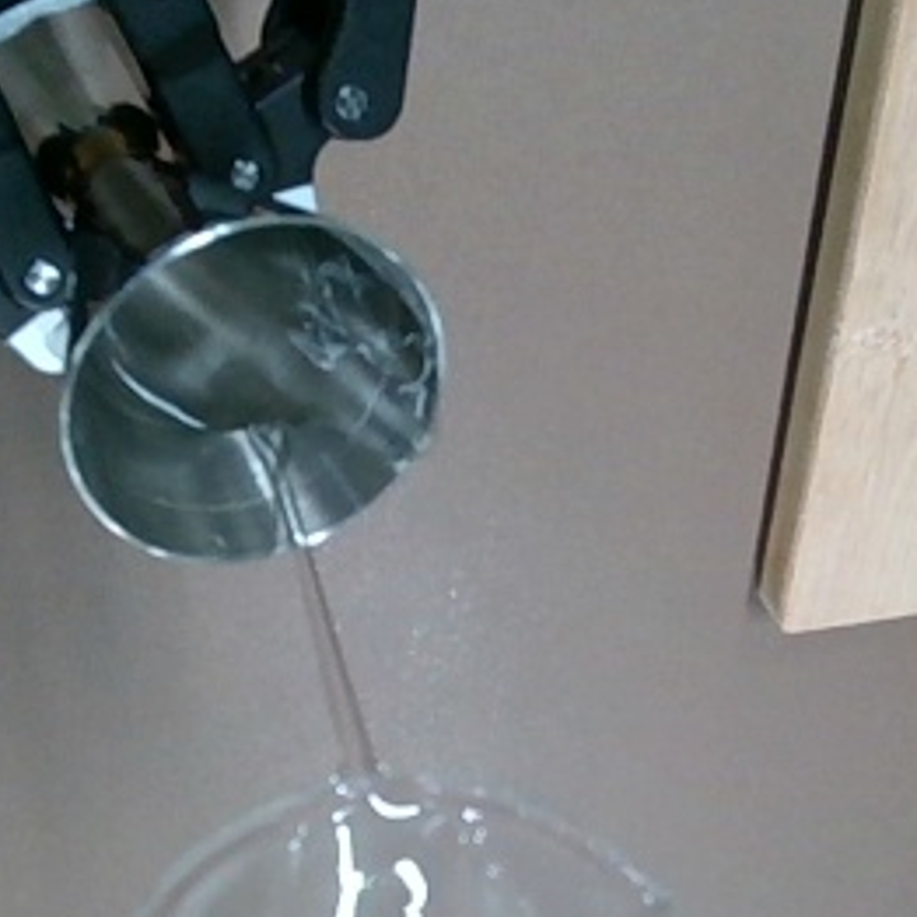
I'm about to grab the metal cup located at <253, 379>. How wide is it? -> 52 millimetres
